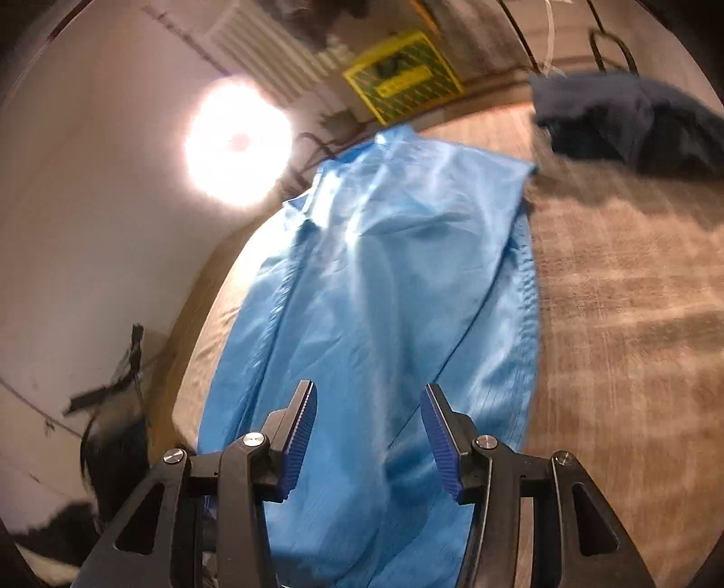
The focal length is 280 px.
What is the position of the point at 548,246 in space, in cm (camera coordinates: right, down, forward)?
(15.6, -5.7, 19.5)

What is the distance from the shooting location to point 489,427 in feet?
0.508

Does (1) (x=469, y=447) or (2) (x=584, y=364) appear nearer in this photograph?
(1) (x=469, y=447)

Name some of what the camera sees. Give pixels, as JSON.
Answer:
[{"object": "table", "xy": [634, 317]}]

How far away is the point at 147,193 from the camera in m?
1.961

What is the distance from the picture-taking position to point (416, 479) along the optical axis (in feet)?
0.531

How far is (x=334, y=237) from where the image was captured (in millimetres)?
408

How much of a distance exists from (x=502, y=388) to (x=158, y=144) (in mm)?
2822

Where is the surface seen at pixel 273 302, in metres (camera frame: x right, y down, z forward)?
(-0.144, -0.017, 0.427)

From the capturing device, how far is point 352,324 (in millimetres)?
280

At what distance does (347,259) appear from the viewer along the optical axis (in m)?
0.352

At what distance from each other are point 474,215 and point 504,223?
0.040 m

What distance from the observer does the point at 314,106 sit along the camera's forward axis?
0.988 metres

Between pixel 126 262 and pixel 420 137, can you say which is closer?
pixel 420 137

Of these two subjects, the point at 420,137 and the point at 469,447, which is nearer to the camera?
the point at 469,447

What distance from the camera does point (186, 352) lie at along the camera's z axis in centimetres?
177.4

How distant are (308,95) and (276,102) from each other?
14.4cm

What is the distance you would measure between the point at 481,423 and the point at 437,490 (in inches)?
2.08
